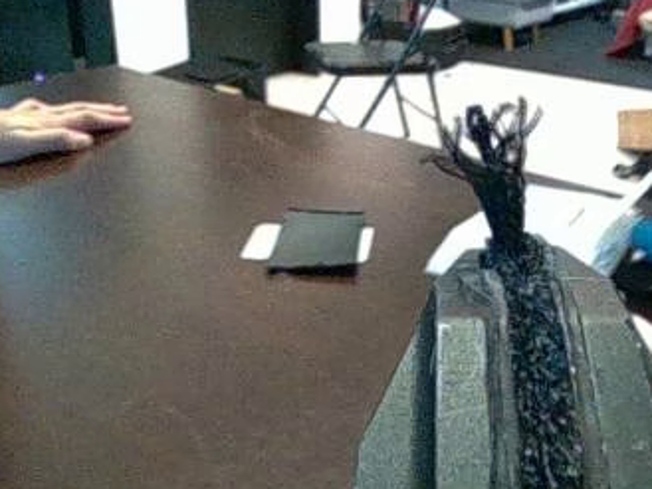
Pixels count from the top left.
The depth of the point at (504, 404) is 77 millimetres.
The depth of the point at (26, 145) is 699 millimetres.
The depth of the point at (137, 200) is 614 millimetres.
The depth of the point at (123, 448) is 358 millimetres.
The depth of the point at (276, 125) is 773 millimetres.
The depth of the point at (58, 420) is 377 millimetres.
